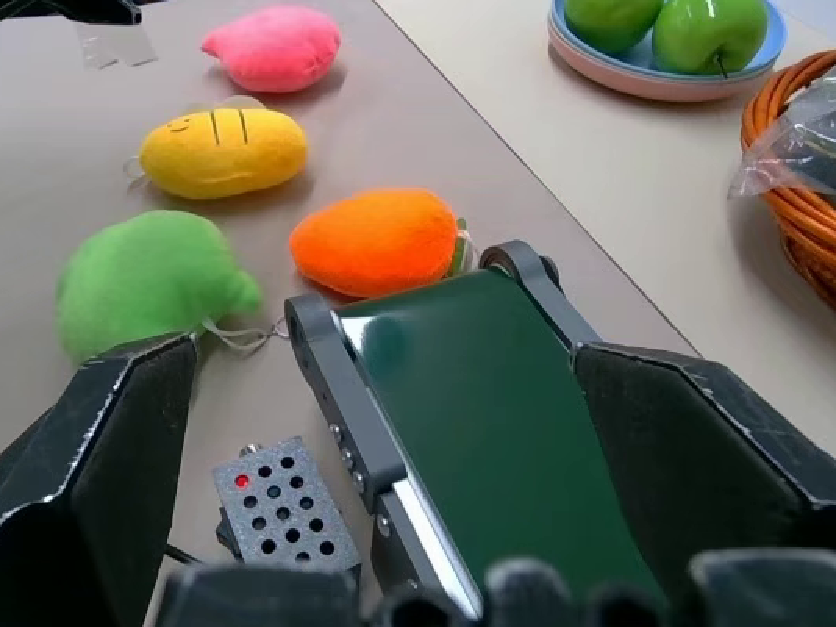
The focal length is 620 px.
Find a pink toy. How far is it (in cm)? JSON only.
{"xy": [271, 44], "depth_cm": 45.5}
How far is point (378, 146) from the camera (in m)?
0.441
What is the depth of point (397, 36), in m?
0.560
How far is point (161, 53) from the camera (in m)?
0.524
